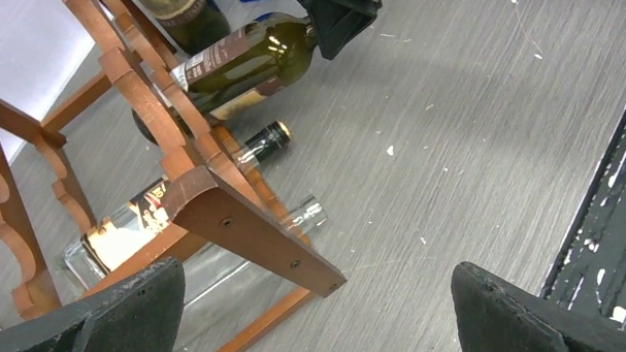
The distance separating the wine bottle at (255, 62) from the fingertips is 344mm.
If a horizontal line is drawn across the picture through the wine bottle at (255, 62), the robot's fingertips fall below it.
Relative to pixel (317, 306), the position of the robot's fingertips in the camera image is higher.
